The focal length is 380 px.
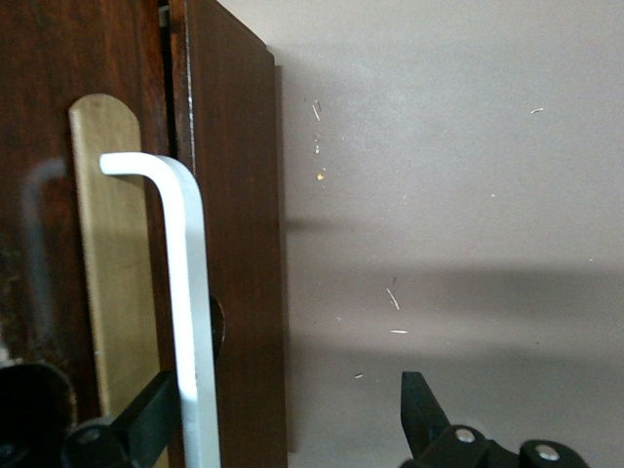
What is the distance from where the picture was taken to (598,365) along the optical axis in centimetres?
23.5

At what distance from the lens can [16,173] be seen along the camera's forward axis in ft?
0.345

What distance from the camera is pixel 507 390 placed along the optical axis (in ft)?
0.828

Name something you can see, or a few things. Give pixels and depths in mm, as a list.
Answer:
- drawer [229,245]: 203 mm
- handle [186,293]: 128 mm

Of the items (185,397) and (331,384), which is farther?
(331,384)

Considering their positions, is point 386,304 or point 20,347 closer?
point 20,347

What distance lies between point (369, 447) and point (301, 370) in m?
0.077

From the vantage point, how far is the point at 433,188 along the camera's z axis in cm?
24.8

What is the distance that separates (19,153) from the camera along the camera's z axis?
4.18 inches

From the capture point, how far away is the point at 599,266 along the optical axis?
0.227m

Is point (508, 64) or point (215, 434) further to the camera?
point (508, 64)

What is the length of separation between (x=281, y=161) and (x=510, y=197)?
0.155m

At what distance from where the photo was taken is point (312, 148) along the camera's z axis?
268 mm

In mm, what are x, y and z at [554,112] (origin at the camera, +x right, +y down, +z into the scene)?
(142, -75, 223)

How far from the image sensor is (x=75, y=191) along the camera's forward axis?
12.3cm

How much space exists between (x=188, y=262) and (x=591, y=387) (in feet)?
0.850

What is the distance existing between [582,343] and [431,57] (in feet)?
0.670

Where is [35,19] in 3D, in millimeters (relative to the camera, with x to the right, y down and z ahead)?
(-82, -65, 111)
